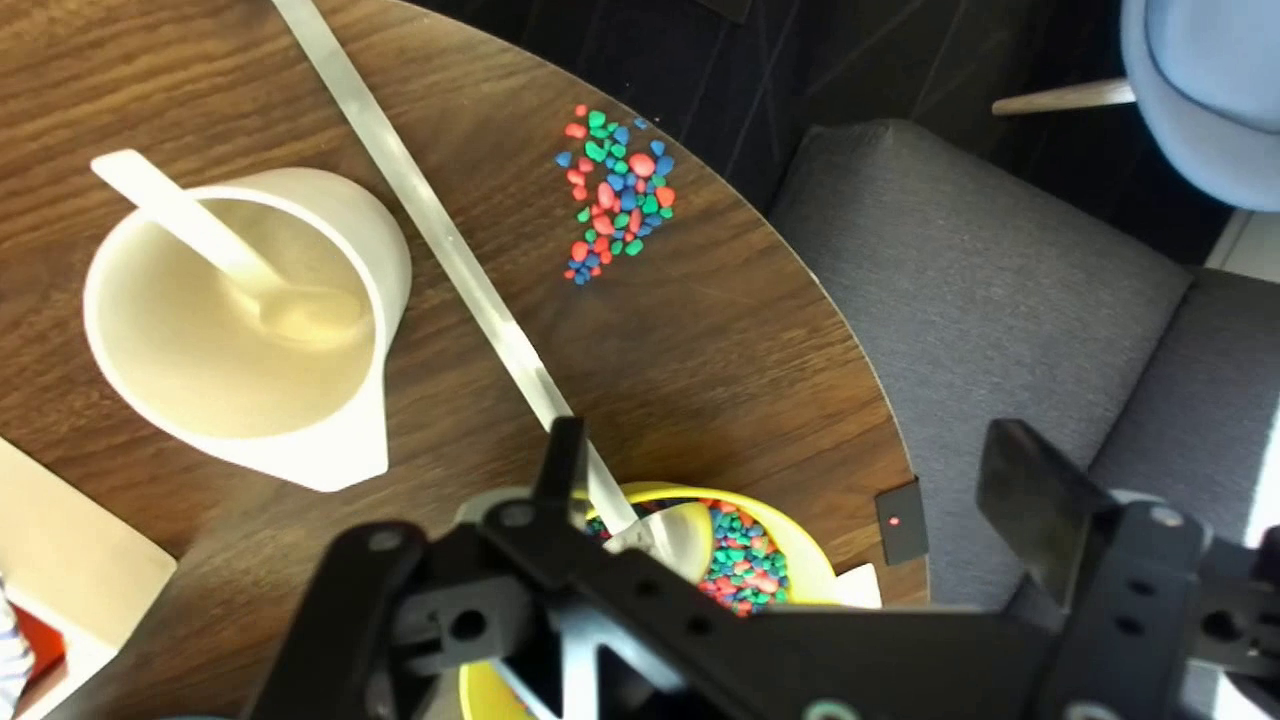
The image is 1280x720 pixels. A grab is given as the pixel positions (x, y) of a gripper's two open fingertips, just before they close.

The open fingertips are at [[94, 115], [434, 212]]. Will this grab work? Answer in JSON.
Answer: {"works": false, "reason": "off_balance"}

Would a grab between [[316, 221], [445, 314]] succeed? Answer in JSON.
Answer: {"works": false, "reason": "finger_hits_object"}

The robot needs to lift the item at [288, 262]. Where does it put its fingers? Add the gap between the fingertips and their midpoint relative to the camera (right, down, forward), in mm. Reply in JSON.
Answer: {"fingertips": [[92, 210], [418, 288]], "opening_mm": 89, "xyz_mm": [-113, -33, 218]}

